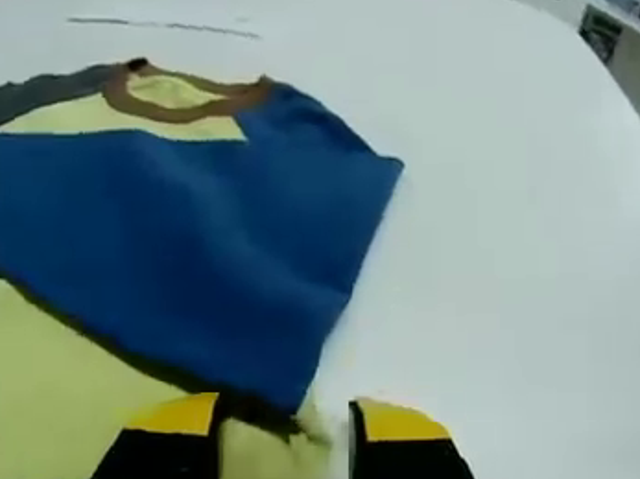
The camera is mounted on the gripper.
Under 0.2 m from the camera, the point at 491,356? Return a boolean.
True
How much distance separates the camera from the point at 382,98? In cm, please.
Approx. 27.5 cm
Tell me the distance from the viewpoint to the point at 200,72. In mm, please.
Approx. 280 mm
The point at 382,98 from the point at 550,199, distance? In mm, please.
Approx. 140 mm
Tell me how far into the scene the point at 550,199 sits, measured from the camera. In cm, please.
Approx. 22.1 cm
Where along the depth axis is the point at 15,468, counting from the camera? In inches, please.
Approx. 3.6 in
